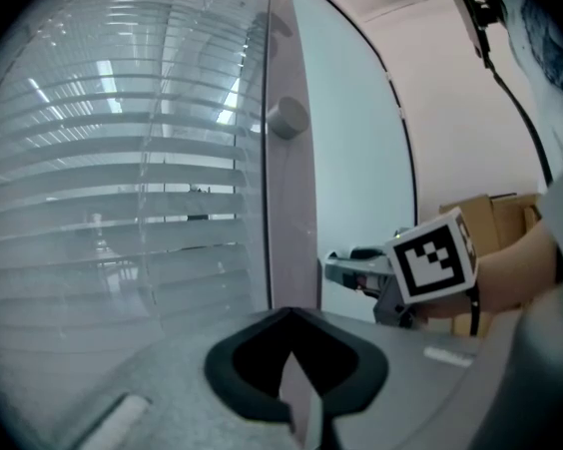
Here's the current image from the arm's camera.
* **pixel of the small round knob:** <288, 116>
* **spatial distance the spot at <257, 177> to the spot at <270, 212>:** 2.8 centimeters.
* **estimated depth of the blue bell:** Not in this picture.
